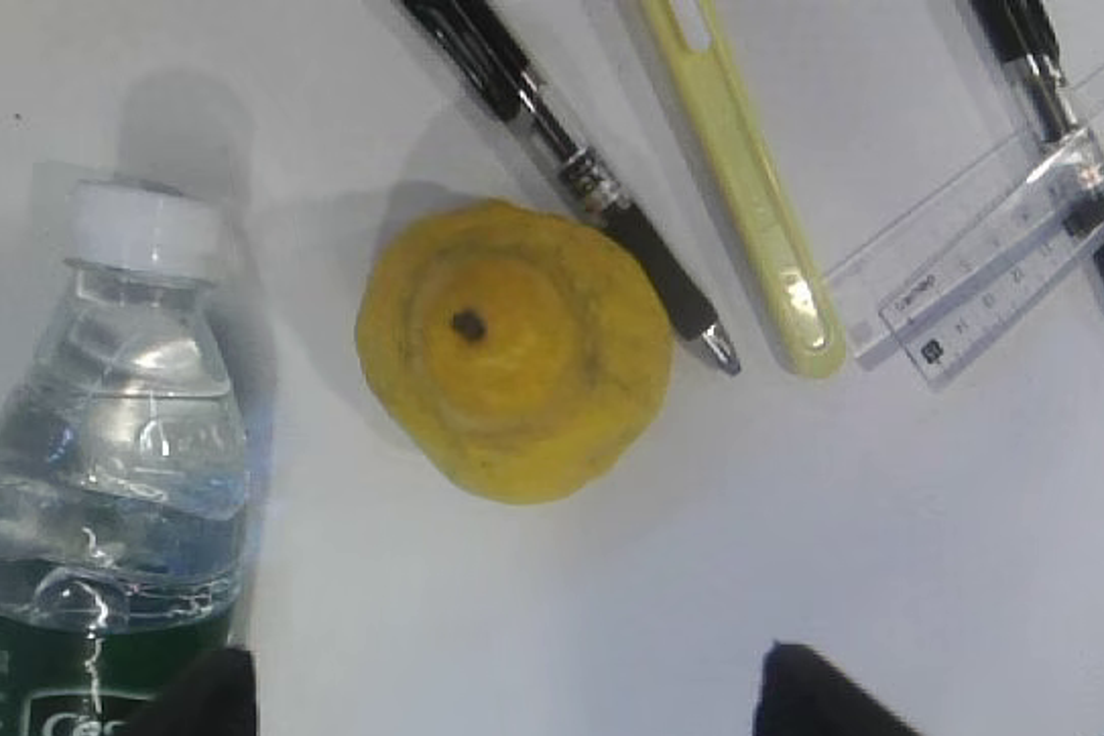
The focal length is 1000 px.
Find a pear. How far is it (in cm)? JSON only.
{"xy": [513, 346], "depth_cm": 18.3}
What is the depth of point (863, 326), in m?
0.274
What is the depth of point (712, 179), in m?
0.261
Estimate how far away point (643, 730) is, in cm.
29.9
